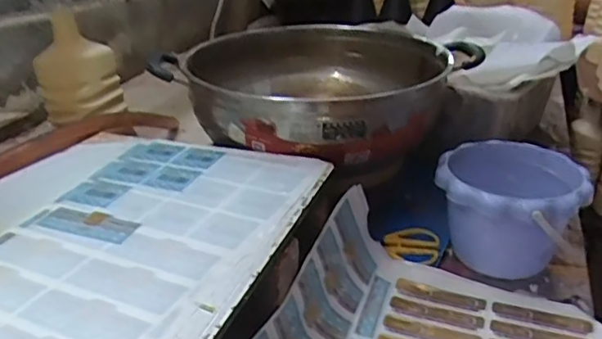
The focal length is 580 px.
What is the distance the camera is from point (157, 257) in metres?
0.46

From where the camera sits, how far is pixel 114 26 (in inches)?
46.98

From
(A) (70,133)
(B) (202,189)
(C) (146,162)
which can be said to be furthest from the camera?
(A) (70,133)

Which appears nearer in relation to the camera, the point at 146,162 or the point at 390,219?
the point at 146,162

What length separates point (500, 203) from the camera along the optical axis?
22.29 inches

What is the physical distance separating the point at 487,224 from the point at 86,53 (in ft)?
1.65

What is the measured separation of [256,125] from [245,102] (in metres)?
0.03

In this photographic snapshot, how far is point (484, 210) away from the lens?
1.934 ft

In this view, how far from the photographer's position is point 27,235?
1.645 feet

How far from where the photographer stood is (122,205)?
1.769 feet

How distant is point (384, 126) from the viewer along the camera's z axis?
600 millimetres

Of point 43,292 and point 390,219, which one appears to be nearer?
point 43,292

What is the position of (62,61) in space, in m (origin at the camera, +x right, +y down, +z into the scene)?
(-0.287, -0.131, 0.702)

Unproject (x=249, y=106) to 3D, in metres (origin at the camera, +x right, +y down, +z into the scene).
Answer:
(-0.052, -0.065, 0.595)

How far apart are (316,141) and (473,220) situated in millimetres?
188

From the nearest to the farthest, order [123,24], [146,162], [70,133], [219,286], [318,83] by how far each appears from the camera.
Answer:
[219,286] → [146,162] → [70,133] → [318,83] → [123,24]

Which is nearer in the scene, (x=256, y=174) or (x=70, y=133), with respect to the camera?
(x=256, y=174)

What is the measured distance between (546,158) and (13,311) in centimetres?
55.9

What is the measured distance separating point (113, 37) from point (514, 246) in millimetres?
927

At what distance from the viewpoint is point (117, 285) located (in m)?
0.43

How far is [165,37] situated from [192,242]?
39.69 inches

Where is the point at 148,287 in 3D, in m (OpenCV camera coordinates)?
(-0.113, 0.087, 0.432)

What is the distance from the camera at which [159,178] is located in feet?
1.91
